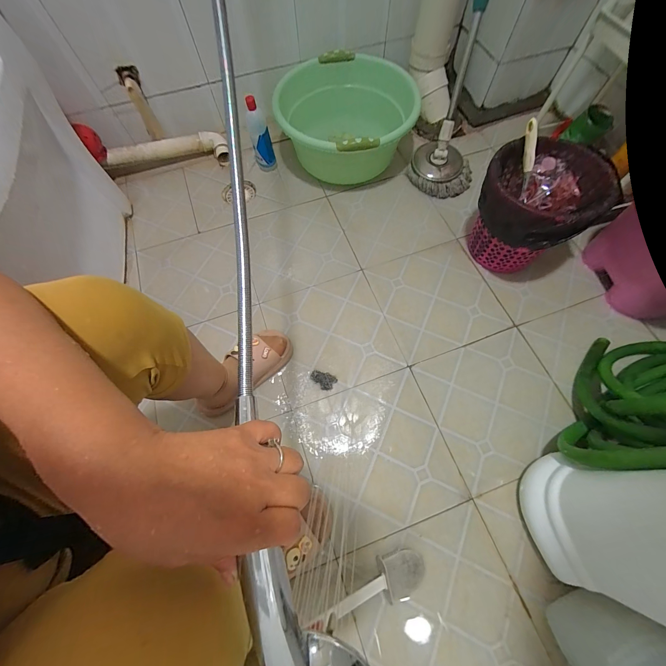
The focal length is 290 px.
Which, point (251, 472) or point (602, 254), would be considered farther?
point (602, 254)

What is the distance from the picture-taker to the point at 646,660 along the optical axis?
0.364 meters

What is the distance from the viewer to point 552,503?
49.7cm

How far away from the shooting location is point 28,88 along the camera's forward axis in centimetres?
58.1

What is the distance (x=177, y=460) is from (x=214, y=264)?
0.725 metres

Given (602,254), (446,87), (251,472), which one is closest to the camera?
(251,472)

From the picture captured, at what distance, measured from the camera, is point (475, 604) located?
1.705 feet

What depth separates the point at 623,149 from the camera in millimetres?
774

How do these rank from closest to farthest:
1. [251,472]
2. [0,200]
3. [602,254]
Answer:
[251,472] → [0,200] → [602,254]

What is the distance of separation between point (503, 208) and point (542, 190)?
0.136 metres

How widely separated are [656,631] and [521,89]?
1.427 m

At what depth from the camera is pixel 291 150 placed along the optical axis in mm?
884

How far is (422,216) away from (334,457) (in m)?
0.718

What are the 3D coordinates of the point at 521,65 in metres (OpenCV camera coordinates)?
(0.623, -0.882, 0.950)

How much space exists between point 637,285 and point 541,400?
0.379 meters

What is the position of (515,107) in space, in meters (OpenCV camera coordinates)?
(0.633, -0.783, 1.001)

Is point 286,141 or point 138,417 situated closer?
point 138,417

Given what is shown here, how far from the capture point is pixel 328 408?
66.0cm

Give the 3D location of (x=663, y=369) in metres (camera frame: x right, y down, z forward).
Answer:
(0.747, 0.082, 0.650)

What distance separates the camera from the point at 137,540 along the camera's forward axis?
154mm

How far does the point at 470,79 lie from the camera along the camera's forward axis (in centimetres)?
97.0

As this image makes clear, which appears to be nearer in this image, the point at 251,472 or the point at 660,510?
the point at 251,472

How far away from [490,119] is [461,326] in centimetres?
83.3
